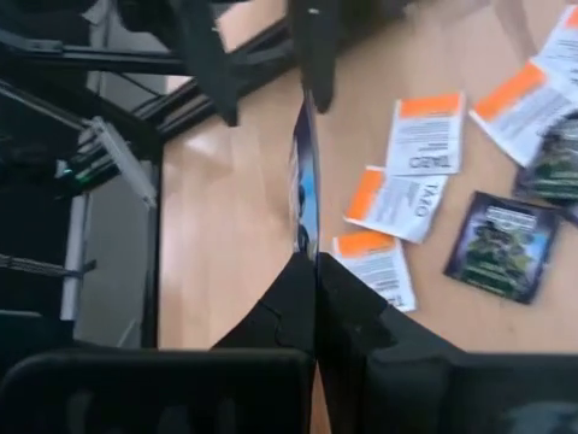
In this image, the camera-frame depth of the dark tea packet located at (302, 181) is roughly 10.9 centimeters.
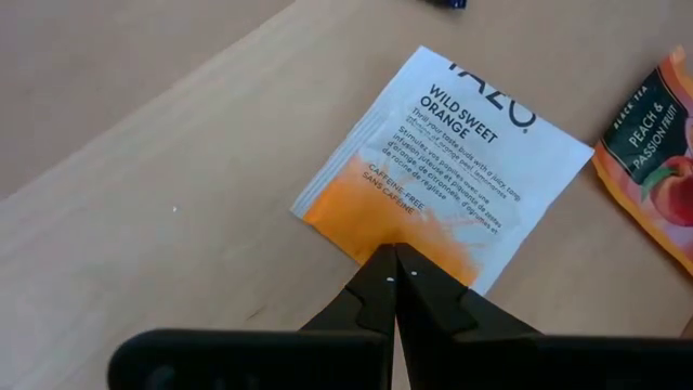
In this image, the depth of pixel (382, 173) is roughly 10.8 centimeters.
